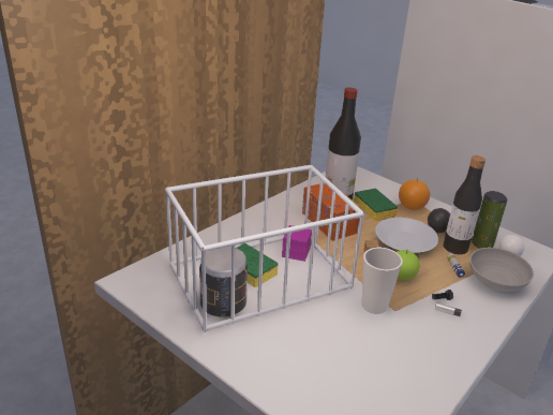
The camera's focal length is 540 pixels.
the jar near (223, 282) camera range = 95.9 centimeters
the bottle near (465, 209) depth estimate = 114.7 centimeters
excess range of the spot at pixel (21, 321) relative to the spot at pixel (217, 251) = 101.6 centimeters
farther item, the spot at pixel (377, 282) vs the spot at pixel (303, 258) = the spot at pixel (303, 258)
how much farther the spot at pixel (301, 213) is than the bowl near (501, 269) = 17.8 centimeters
